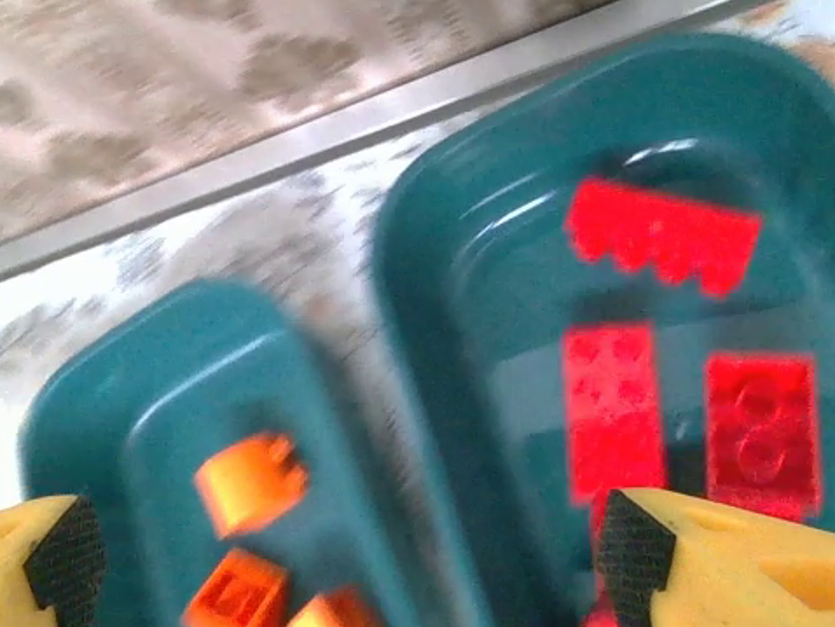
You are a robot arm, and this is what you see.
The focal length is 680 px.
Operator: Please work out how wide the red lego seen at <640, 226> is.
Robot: 2.7 centimeters wide.
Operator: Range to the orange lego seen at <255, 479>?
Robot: I'd say 30.7 centimeters.
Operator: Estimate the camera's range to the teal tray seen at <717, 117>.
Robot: About 25.8 centimeters.
